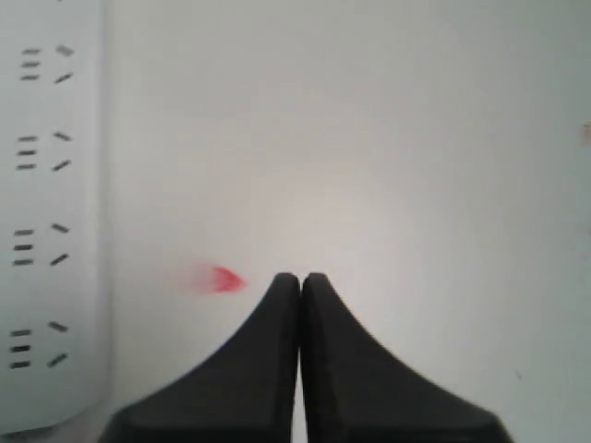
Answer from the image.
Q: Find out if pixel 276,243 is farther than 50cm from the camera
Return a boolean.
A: False
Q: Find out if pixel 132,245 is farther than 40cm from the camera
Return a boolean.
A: False
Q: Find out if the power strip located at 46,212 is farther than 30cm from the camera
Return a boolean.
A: False
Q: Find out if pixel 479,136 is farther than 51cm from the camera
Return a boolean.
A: False
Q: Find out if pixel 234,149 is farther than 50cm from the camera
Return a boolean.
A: False
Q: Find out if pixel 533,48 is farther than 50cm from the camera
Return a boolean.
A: False
